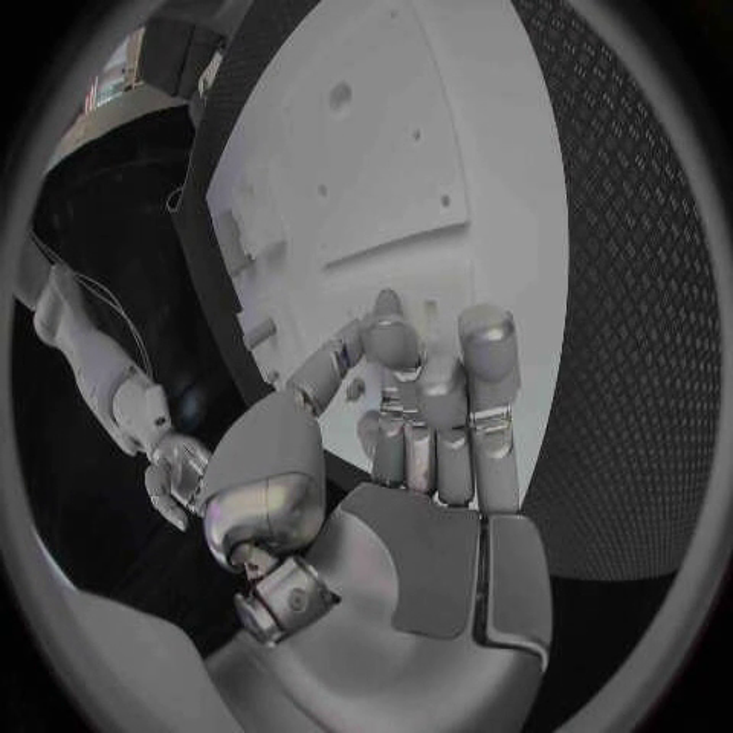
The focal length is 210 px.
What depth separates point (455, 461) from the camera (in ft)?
0.27

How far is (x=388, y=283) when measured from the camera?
12.5 centimetres

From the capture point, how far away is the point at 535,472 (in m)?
0.13

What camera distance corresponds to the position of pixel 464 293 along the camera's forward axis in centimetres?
10.3

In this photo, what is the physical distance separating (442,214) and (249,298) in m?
0.26

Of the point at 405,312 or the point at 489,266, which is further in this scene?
the point at 405,312

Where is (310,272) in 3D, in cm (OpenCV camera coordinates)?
(-5.1, -6.6, 16.9)

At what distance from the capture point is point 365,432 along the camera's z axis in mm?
210

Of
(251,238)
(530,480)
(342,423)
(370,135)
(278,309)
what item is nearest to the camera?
(370,135)

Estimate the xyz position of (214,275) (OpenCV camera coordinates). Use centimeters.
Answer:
(-30.1, -14.3, 32.2)

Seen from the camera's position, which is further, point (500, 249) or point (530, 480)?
point (530, 480)

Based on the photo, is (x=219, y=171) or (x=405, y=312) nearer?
(x=405, y=312)

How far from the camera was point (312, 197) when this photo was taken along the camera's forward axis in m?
0.13

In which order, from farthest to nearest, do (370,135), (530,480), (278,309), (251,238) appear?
(278,309), (251,238), (530,480), (370,135)

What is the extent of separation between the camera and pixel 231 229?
0.594ft

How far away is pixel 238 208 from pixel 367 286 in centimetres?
16.6

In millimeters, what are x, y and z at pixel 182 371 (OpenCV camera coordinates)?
(-773, 13, 652)

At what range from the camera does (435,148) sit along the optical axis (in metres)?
0.08

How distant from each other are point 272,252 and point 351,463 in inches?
9.51

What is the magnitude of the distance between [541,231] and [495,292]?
0.04 meters

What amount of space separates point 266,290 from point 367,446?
0.597 feet

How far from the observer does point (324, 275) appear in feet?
0.53
